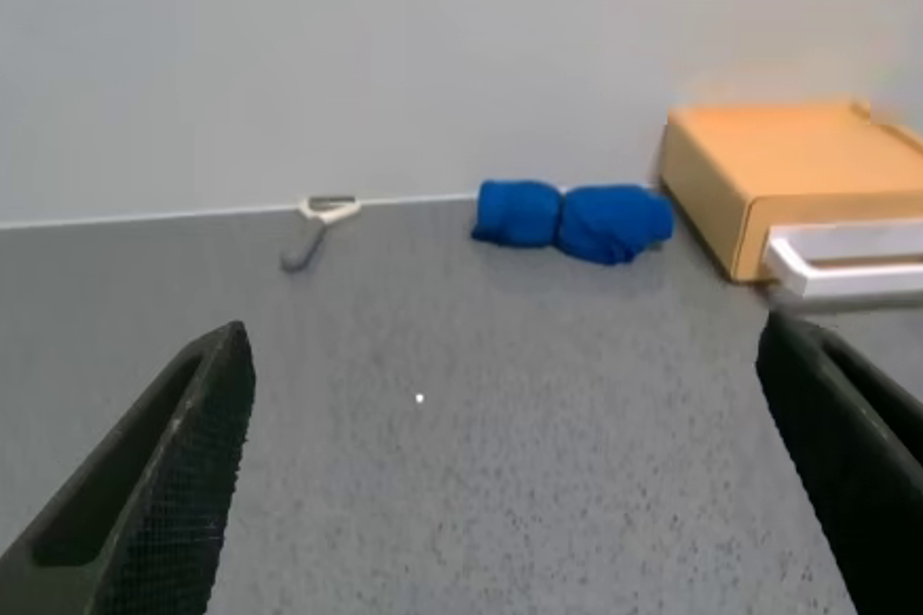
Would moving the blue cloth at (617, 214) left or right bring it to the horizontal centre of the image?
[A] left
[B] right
A
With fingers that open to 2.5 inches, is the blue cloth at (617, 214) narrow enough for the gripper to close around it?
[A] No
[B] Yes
A
